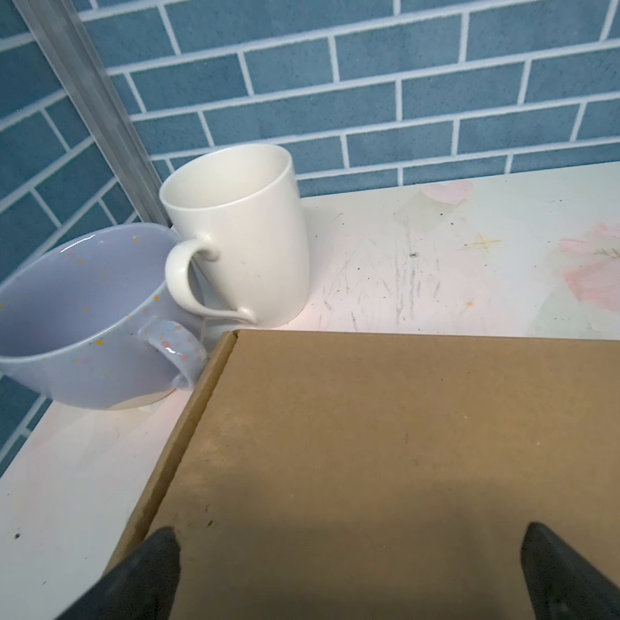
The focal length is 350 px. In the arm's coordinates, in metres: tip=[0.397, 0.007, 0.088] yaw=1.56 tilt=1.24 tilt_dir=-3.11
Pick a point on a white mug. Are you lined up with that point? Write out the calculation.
White mug: at (240, 230)
Where the gripper would land if lowered vertically: (354, 570)
Error right in the picture ~ -0.058 m
Error up in the picture ~ 0.151 m
Picture right, in the arm's axes = (cos(yaw), sin(yaw)) = (cos(1.56), sin(1.56)) = (0.011, 1.000)
Picture up, in the arm's axes = (-sin(yaw), cos(yaw)) = (-1.000, 0.011)
Move = error right * picture right + error up * picture up = -0.058 * (0.011, 1.000) + 0.151 * (-1.000, 0.011) = (-0.152, -0.056) m
Goal = tip + move = (0.397, 0.007) + (-0.152, -0.056) = (0.245, -0.049) m
Distance to move = sqrt((-0.152)**2 + (-0.056)**2) = 0.162 m
Lined up (within 0.02 m)? 0.162 >= 0.02, so no
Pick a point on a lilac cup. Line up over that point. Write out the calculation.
Lilac cup: at (79, 322)
Where the gripper would land if lowered vertically: (354, 570)
Error right in the picture ~ -0.196 m
Error up in the picture ~ 0.156 m
Picture right, in the arm's axes = (cos(yaw), sin(yaw)) = (cos(1.56), sin(1.56)) = (0.011, 1.000)
Picture up, in the arm's axes = (-sin(yaw), cos(yaw)) = (-1.000, 0.011)
Move = error right * picture right + error up * picture up = -0.196 * (0.011, 1.000) + 0.156 * (-1.000, 0.011) = (-0.158, -0.194) m
Goal = tip + move = (0.397, 0.007) + (-0.158, -0.194) = (0.239, -0.187) m
Distance to move = sqrt((-0.158)**2 + (-0.194)**2) = 0.250 m
Already lined up (within 0.02 m)? 0.250 >= 0.02, so no
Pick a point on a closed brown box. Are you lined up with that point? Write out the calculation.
Closed brown box: at (454, 456)
Where the gripper would land if lowered vertically: (354, 570)
Error right in the picture ~ 0.040 m
Error up in the picture ~ 0.033 m
Picture right, in the arm's axes = (cos(yaw), sin(yaw)) = (cos(1.56), sin(1.56)) = (0.011, 1.000)
Picture up, in the arm's axes = (-sin(yaw), cos(yaw)) = (-1.000, 0.011)
Move = error right * picture right + error up * picture up = 0.040 * (0.011, 1.000) + 0.033 * (-1.000, 0.011) = (-0.033, 0.040) m
Goal = tip + move = (0.397, 0.007) + (-0.033, 0.040) = (0.364, 0.047) m
Distance to move = sqrt((-0.033)**2 + 0.040**2) = 0.052 m
Lined up (within 0.02 m)? 0.052 >= 0.02, so no
